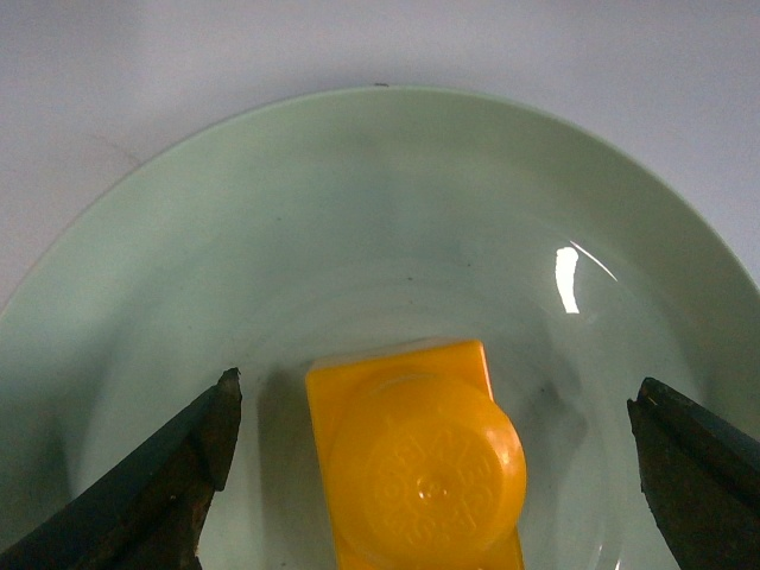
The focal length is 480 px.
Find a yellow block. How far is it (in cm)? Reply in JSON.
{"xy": [417, 457], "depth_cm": 7.5}
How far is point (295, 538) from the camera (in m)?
0.105
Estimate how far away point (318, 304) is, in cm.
11.3
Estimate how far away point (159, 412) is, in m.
0.106
